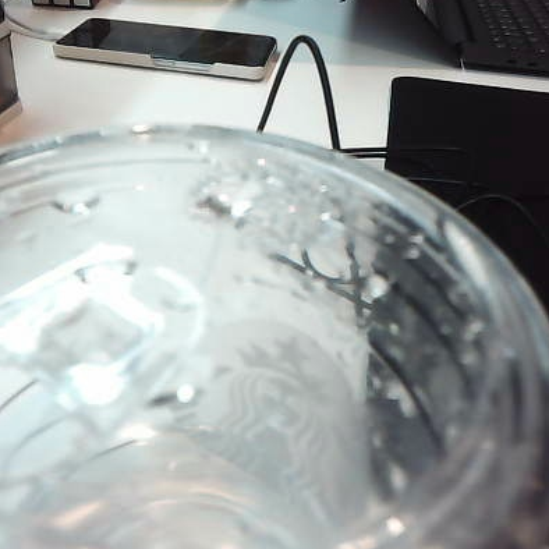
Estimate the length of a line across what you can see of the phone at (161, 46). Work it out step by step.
Actual size ~ 16.2 cm
Endpoints: (66, 35), (271, 59)
Size in the image = sqrt((271 - 66)**2 + (59 - 35)**2) = 206 px
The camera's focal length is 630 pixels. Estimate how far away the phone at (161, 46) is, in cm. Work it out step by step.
Depth = focal length * actual size / size in the image = 630 * 16.2 / 206 = 49.5 cm
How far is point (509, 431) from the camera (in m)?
0.214
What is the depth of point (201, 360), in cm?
23.9
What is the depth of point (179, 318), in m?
0.258
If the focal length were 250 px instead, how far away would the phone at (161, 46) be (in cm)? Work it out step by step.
Depth = focal length * actual size / size in the image = 250 * 16.2 / 206 = 19.7 cm
